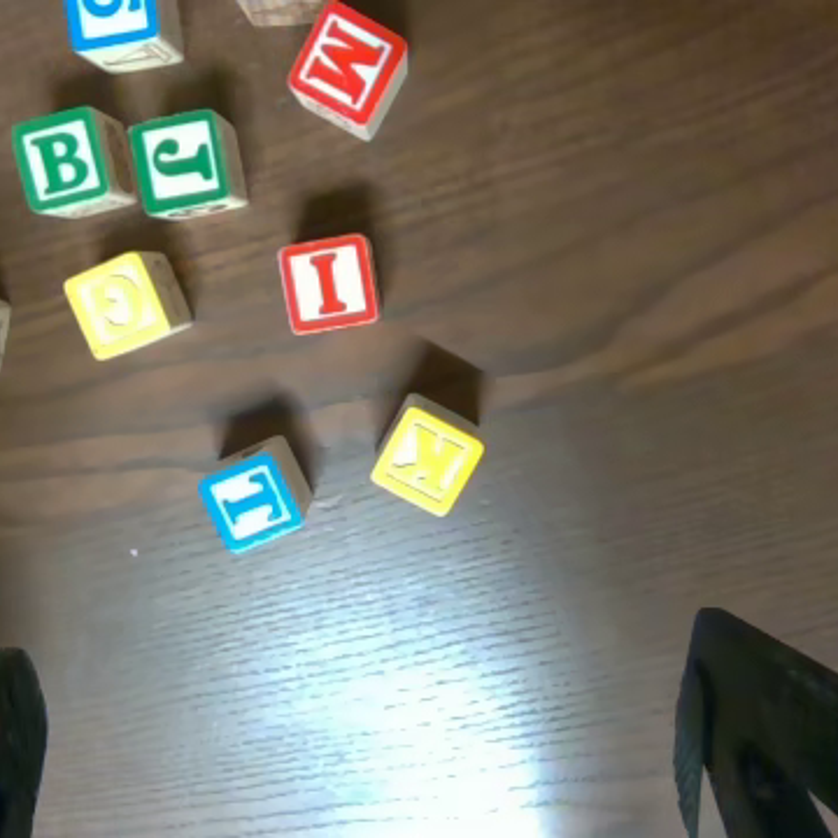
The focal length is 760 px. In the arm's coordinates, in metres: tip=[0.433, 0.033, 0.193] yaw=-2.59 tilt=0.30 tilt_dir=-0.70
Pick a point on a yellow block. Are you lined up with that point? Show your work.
Yellow block: at (431, 452)
Where the gripper would land: (390, 447)
Gap right in the picture ≈ 0.014 m
Gap up in the picture ≈ -0.002 m
Picture right, in the arm's axes = (cos(yaw), sin(yaw)) = (cos(-2.59), sin(-2.59)) = (-0.852, -0.524)
Picture up, in the arm's axes = (-sin(yaw), cos(yaw)) = (0.524, -0.852)
Move = gap right × picture right + gap up × picture up = 0.014 × (-0.852, -0.524) + (-0.002) × (0.524, -0.852) = (-0.013, -0.006) m
Goal = tip + move = (0.433, 0.033) + (-0.013, -0.006) = (0.420, 0.027) m
Length of the move = √((-0.013)² + (-0.006)²) = 0.014 m
Lined up (within 0.02 m)? 0.014 < 0.02, so yes
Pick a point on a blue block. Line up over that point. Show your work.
Blue block: at (250, 503)
Where the gripper would land: (390, 447)
Gap right in the picture ≈ -0.050 m
Gap up in the picture ≈ -0.022 m
Picture right, in the arm's axes = (cos(yaw), sin(yaw)) = (cos(-2.59), sin(-2.59)) = (-0.852, -0.524)
Picture up, in the arm's axes = (-sin(yaw), cos(yaw)) = (0.524, -0.852)
Move = gap right × picture right + gap up × picture up = -0.050 × (-0.852, -0.524) + (-0.022) × (0.524, -0.852) = (0.031, 0.045) m
Goal = tip + move = (0.433, 0.033) + (0.031, 0.045) = (0.464, 0.078) m
Length of the move = √(0.031² + 0.045²) = 0.055 m
Lined up to begin with (within 0.02 m)? 0.055 ≥ 0.02, so no
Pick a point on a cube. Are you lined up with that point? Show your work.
Cube: at (350, 73)
Where the gripper would land: (390, 447)
Gap right in the picture ≈ -0.015 m
Gap up in the picture ≈ 0.123 m
Picture right, in the arm's axes = (cos(yaw), sin(yaw)) = (cos(-2.59), sin(-2.59)) = (-0.852, -0.524)
Picture up, in the arm's axes = (-sin(yaw), cos(yaw)) = (0.524, -0.852)
Move = gap right × picture right + gap up × picture up = -0.015 × (-0.852, -0.524) + 0.123 × (0.524, -0.852) = (0.077, -0.097) m
Goal = tip + move = (0.433, 0.033) + (0.077, -0.097) = (0.510, -0.064) m
Length of the move = √(0.077² + (-0.097)²) = 0.124 m
Lined up (within 0.02 m)? 0.124 ≥ 0.02, so no
